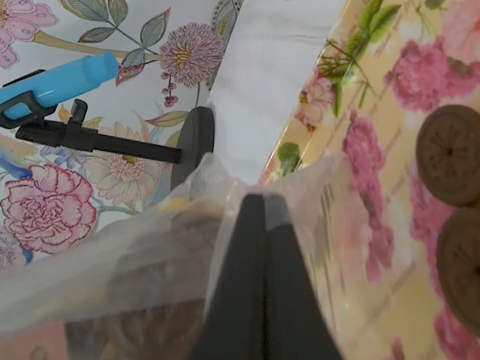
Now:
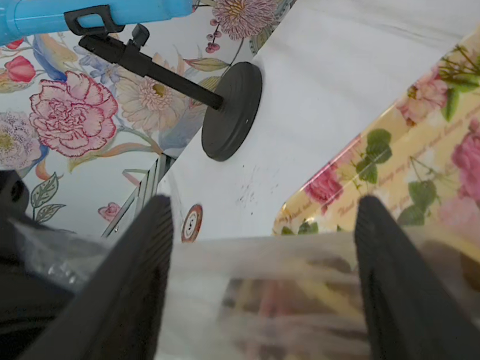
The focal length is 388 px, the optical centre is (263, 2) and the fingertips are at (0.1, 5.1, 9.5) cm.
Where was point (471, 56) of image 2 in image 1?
[342, 47]
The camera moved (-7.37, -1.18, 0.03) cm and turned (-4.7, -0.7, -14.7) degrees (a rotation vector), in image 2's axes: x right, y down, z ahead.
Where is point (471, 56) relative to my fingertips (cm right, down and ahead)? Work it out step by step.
Same point in image 1: (342, 47)
Lens distortion: small
With the camera's turn undone = (342, 47) rotated by (4.7, 0.7, 14.7) degrees = (336, 34)
Shift in x = 336 - 471 = -135 px
Pixels from centre = 336 - 263 = 73 px
Depth = (focal length * move right - pixels from centre * move ahead) / shift = (388 * (-7.37) - 73 * 0.03) / (-135) = (-2859.56 - 2.19) / (-135) = -2861.75 / (-135) = 21.2 cm
Right of the camera ≈ 11.4 cm
Down from the camera ≈ 2.8 cm
Offset = (right, down, depth) - fingertips = (11.4, 2.8, 21.2) - (0.1, 5.1, 9.5) = (11.3, -2.3, 11.7) cm
Between the fingers? no
